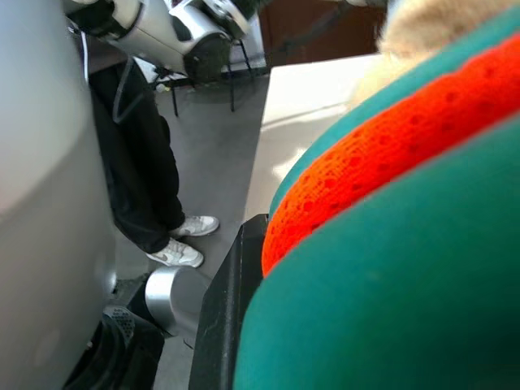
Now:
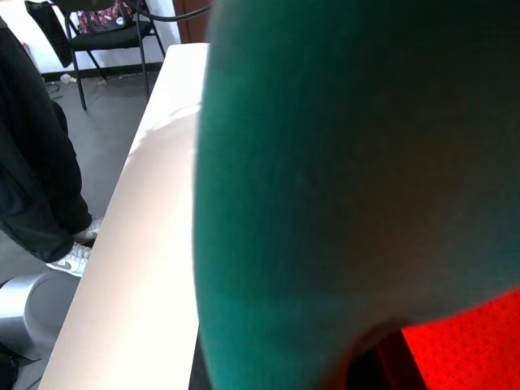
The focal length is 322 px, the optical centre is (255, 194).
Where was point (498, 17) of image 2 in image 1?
out of view
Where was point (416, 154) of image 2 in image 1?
out of view
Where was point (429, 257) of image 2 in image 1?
out of view
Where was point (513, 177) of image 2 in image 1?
out of view
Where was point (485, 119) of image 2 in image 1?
out of view
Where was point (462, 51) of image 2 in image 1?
out of view
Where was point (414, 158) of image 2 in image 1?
out of view
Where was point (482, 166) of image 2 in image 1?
out of view
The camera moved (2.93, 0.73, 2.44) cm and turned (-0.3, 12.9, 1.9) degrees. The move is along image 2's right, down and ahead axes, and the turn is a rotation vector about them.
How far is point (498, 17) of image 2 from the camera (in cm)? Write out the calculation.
In image 1: out of view, so can't triangulate
Depth by eye ~ 5.3 cm
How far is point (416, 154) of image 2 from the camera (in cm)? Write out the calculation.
In image 1: out of view, so can't triangulate
Depth by eye ~ 6.1 cm
